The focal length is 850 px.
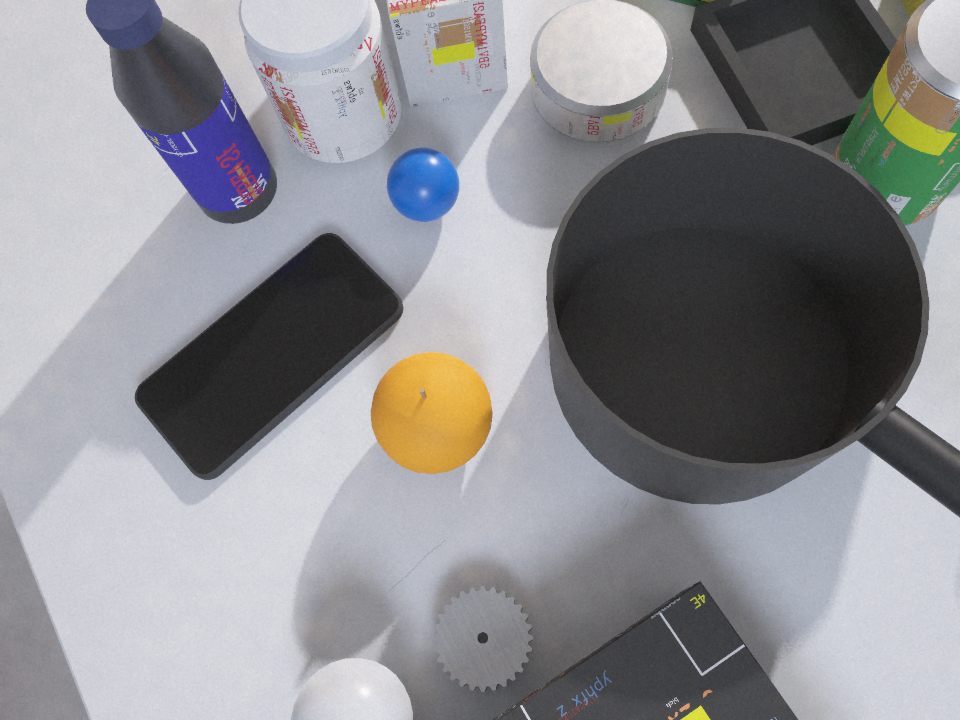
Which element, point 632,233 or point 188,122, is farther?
point 632,233

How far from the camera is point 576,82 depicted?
0.50 metres

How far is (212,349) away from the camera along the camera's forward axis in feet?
1.60

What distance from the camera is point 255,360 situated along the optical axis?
0.48m

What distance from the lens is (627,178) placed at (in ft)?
1.41

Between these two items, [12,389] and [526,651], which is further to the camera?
[12,389]

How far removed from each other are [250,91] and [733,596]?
1.399 feet

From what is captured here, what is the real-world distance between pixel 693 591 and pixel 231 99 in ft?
1.12

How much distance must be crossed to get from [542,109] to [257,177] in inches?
6.97

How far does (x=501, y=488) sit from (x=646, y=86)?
0.25 metres

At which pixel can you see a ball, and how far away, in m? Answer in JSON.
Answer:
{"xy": [423, 184], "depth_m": 0.480}

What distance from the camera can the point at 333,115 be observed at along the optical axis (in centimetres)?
48.4

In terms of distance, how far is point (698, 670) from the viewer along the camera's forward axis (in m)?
0.38

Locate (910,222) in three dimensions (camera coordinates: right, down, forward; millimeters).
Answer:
(246, -78, 486)

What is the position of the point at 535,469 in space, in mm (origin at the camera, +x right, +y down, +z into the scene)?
(30, 59, 461)

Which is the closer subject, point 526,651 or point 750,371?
point 526,651

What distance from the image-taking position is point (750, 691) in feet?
1.22

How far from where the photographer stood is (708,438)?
17.94 inches

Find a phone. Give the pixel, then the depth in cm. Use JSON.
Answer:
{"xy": [267, 355], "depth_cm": 48.5}
